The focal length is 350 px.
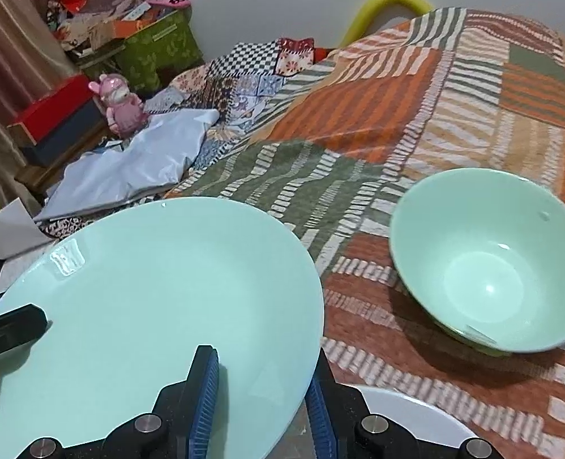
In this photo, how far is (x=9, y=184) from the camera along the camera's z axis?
1.244m

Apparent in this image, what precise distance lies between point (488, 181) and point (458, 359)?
0.131 meters

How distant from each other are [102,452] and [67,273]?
0.144 metres

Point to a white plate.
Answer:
[407, 424]

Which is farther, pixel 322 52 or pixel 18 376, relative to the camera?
pixel 322 52

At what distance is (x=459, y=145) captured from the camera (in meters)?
0.343

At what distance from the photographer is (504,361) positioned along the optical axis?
0.170 metres

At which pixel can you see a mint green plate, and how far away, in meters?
(153, 304), 0.149 meters

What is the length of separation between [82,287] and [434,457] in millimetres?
177

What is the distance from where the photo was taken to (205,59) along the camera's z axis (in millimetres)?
1725

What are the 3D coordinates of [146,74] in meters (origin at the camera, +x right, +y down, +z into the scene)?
(-0.566, -0.685, 1.330)

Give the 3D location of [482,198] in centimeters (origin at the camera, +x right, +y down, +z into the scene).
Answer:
(14.8, -2.7, 22.9)

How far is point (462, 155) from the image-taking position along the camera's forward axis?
335 mm

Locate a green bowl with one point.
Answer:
(492, 260)

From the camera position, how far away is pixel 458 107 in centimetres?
37.9

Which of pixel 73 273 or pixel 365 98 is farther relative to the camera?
pixel 365 98

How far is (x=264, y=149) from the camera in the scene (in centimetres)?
39.3

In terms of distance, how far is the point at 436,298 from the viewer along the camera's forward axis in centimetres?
21.0

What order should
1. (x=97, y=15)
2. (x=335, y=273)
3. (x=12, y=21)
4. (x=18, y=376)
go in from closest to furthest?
1. (x=18, y=376)
2. (x=335, y=273)
3. (x=12, y=21)
4. (x=97, y=15)

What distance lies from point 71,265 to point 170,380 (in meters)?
0.101
